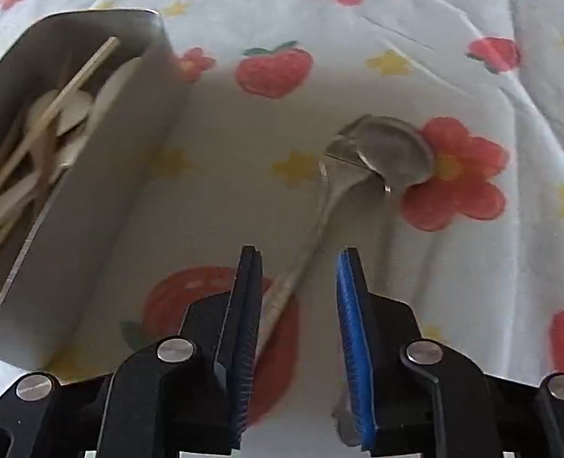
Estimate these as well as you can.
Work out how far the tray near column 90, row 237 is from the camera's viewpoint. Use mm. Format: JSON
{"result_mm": 212}
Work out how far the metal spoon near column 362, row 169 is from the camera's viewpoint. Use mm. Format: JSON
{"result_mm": 211}
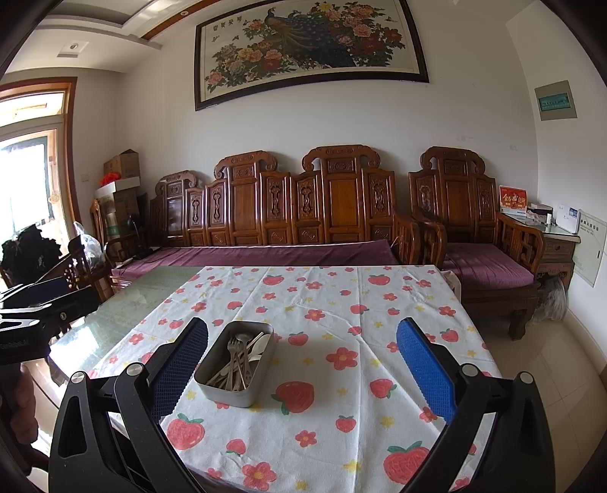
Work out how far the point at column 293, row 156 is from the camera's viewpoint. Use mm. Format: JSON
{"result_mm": 1538}
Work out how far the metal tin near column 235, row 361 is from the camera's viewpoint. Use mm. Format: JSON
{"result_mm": 460}
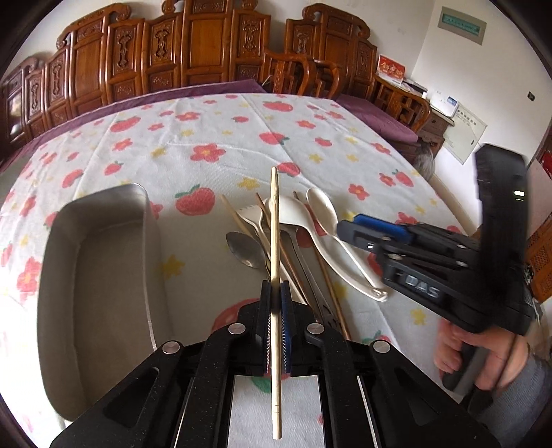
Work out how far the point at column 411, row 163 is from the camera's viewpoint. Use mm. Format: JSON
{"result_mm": 1073}
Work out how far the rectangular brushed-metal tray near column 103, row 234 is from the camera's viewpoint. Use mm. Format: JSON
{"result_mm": 186}
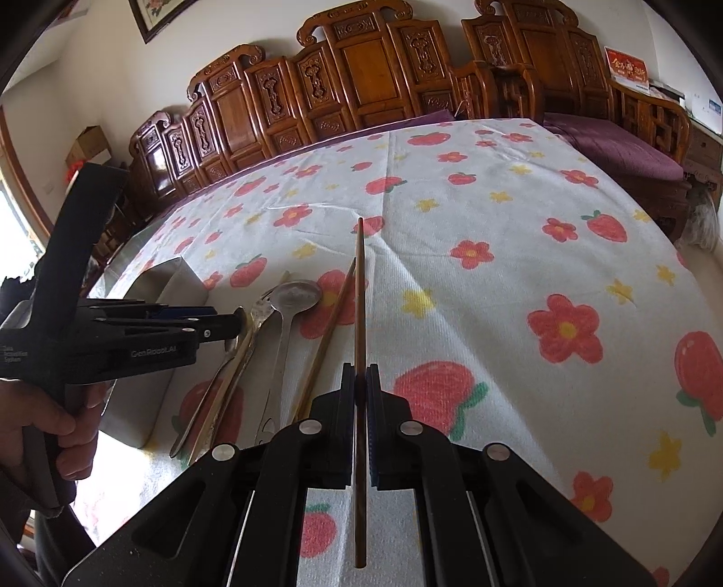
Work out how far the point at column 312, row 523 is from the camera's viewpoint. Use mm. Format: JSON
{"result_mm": 115}
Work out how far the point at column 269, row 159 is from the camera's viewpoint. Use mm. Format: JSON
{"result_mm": 1149}
